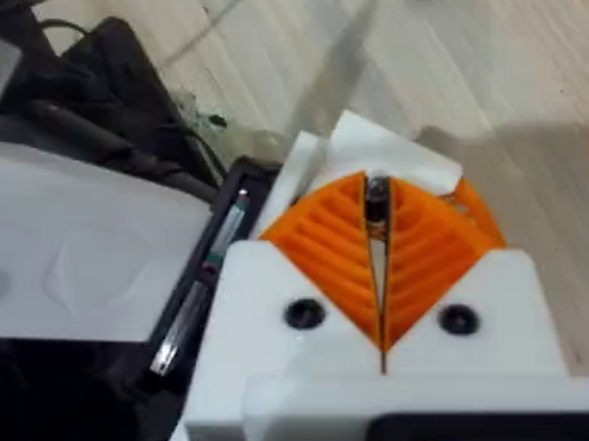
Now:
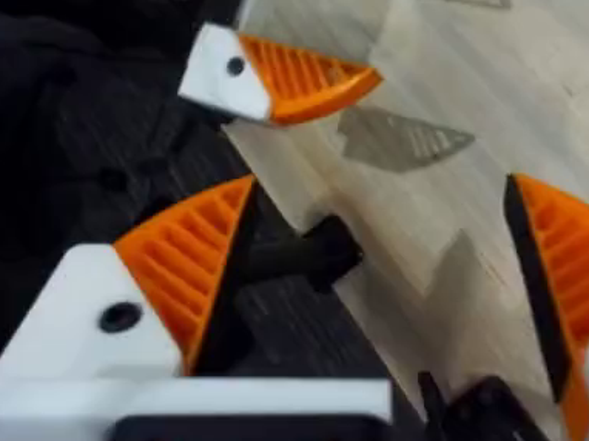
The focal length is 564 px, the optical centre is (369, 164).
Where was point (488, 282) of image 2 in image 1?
out of view
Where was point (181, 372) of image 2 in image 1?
on the gripper
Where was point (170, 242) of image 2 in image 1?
on the gripper
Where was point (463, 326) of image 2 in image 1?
out of view
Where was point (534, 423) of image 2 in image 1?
out of view
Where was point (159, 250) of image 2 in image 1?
on the gripper
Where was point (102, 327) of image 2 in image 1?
on the gripper
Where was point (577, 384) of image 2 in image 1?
on the gripper
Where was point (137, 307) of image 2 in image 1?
on the gripper
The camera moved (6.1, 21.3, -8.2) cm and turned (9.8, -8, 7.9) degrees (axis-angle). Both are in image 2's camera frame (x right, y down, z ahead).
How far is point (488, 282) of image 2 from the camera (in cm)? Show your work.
In image 1: out of view, so can't triangulate
Estimated depth ≈ 41.5 cm
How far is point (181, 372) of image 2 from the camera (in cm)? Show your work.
In image 1: it moves with the camera, so can't triangulate
Estimated depth ≈ 10.7 cm
